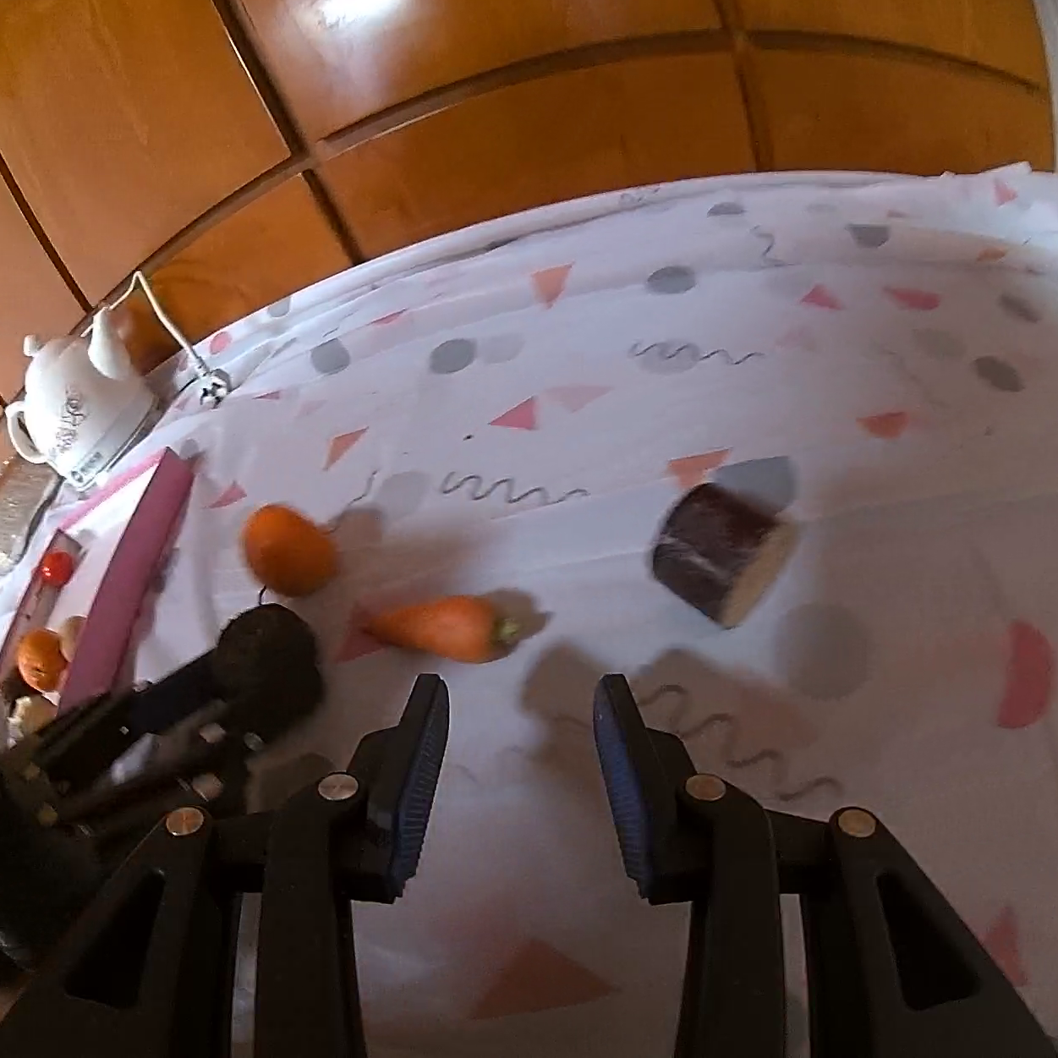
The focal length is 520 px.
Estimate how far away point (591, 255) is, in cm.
27.7
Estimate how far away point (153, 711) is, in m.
0.154
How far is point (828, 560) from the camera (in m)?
0.147
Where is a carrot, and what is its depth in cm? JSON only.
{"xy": [463, 628], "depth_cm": 15.6}
